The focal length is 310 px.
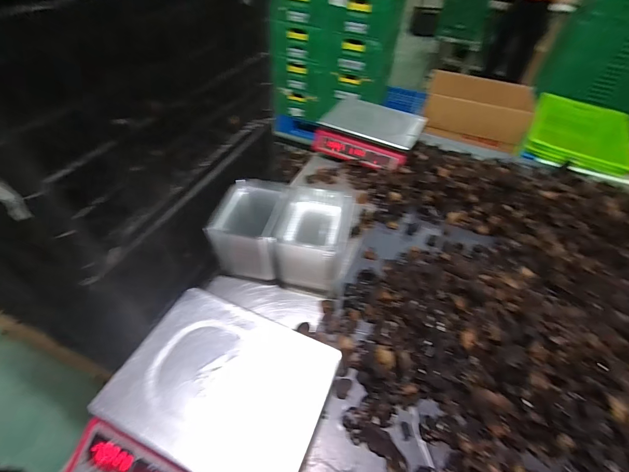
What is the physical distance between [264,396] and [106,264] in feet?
0.977

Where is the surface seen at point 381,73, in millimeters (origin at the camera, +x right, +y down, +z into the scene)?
(445, -1071, 2033)

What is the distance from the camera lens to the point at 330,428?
513 millimetres

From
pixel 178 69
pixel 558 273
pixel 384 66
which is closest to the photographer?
pixel 178 69

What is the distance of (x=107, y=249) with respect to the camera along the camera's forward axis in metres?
0.431

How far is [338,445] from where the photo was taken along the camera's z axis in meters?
0.499

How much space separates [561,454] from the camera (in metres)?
0.492

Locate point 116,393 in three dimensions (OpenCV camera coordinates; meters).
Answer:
(-0.281, 0.224, 0.438)

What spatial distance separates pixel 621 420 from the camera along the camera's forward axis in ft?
1.561

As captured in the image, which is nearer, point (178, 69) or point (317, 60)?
point (178, 69)

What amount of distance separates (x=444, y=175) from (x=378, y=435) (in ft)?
2.222

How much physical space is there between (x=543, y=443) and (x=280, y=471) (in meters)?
0.426

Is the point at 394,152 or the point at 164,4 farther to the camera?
the point at 394,152

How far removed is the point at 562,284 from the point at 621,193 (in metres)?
0.357

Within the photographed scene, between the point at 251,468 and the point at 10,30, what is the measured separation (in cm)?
53.2

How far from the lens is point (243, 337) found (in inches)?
19.64

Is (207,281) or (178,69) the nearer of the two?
(178,69)

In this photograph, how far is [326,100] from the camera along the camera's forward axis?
2155 millimetres

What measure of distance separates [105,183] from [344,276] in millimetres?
502

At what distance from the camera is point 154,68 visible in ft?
1.324

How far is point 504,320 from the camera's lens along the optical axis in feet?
1.857

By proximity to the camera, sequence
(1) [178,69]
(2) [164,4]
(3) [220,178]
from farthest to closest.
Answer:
(3) [220,178] > (1) [178,69] > (2) [164,4]

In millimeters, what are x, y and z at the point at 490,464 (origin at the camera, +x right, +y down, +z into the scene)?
(277, 360, 484)
